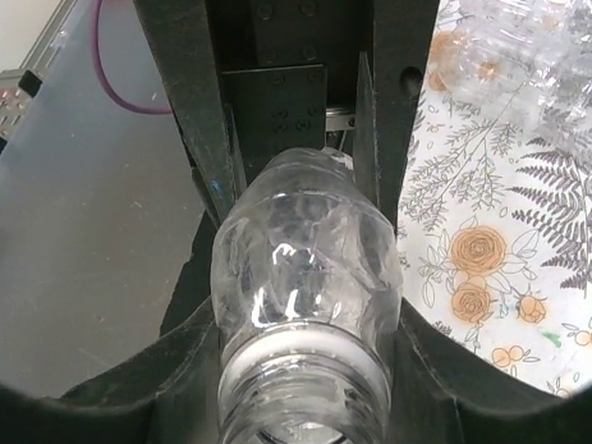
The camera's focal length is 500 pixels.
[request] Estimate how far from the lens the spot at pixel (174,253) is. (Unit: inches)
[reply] About 19.1 in from the camera.
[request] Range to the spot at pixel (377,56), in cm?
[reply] 16.1 cm.
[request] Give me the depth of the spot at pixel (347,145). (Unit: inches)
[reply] I'd say 8.9 in.
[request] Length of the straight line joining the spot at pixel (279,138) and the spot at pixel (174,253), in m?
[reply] It's about 0.298 m.
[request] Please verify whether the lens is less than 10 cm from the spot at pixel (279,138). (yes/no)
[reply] No
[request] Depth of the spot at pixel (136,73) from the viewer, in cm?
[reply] Looks like 66.1 cm.
